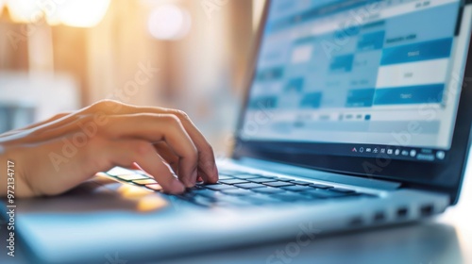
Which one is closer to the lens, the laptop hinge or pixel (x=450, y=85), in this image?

Pixel (x=450, y=85).

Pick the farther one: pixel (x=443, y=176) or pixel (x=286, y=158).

Pixel (x=286, y=158).

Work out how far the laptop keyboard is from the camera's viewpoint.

About 0.562 m.

